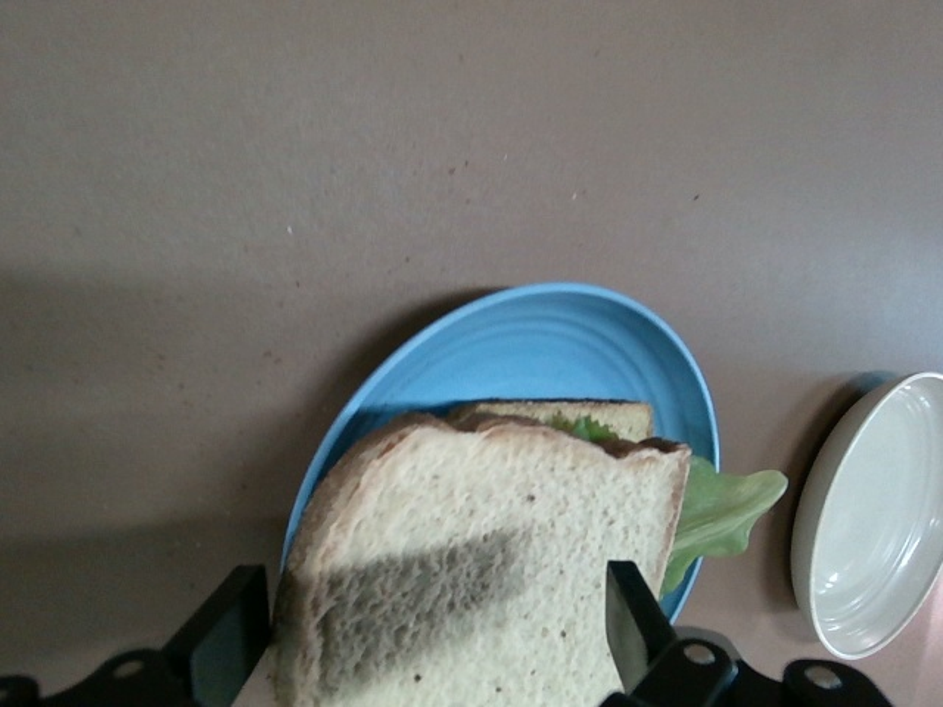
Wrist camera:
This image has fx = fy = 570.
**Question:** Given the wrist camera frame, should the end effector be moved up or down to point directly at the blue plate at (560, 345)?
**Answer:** up

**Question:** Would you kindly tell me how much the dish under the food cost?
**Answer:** I'm sorry, but I can't tell its price from a photo.

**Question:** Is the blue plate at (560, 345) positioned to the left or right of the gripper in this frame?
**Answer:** right

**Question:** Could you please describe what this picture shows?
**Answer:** A black two-jawed gripper is positioned around a sandwich with lettuce on a blue plate, with an empty white bowl to the right on a brownish surface.

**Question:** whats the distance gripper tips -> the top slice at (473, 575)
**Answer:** about 14 mm

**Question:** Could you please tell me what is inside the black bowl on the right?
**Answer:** The bowl is white and looks empty.

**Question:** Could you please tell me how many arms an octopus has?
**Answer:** An octopus has eight arms.

